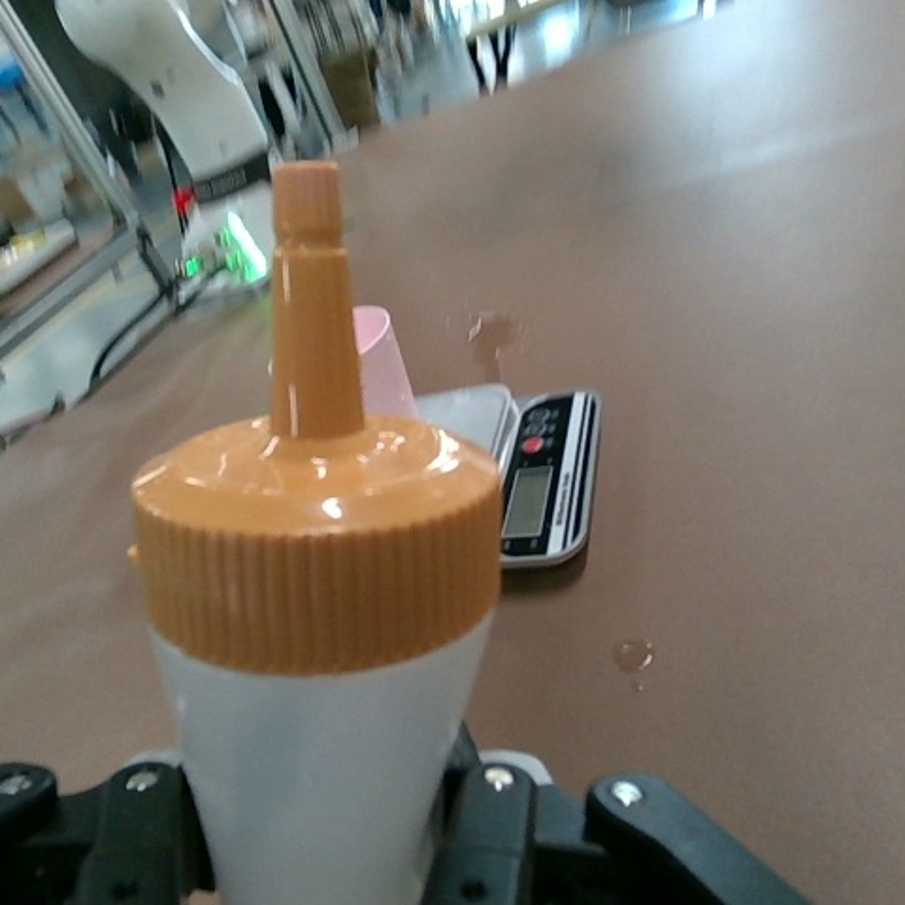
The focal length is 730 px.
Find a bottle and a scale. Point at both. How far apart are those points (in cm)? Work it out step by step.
Bottle: at (319, 538), depth ≈ 7.7 cm
Scale: at (542, 438), depth ≈ 44.0 cm
Difference across the image ≈ 9.3 cm
Depth difference = 44.0 − 7.7 = 36.3 cm
Straight-line distance = √(difference across the image² + depth difference²) = √(9.3² + 36.3²) = 37.5 cm
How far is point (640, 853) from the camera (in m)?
0.098
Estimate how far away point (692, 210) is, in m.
0.661
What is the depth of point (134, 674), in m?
0.445
